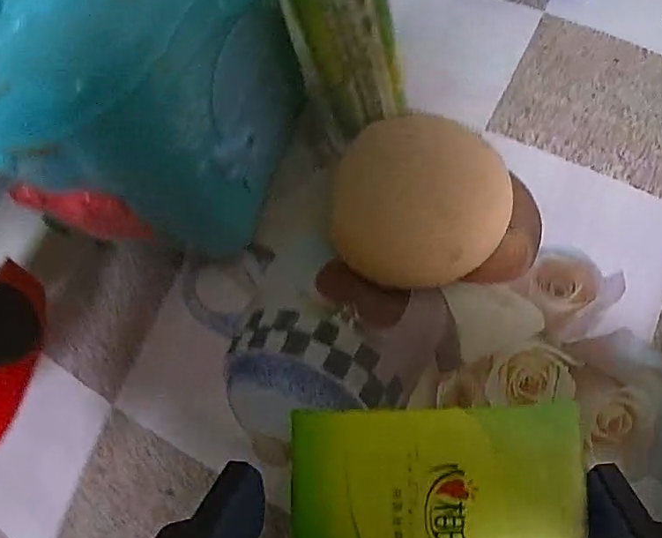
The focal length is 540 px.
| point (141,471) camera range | 14.2 cm |
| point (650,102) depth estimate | 14.8 cm |
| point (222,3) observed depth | 10.3 cm |
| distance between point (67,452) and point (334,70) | 13.7 cm |
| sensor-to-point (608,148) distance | 14.5 cm |
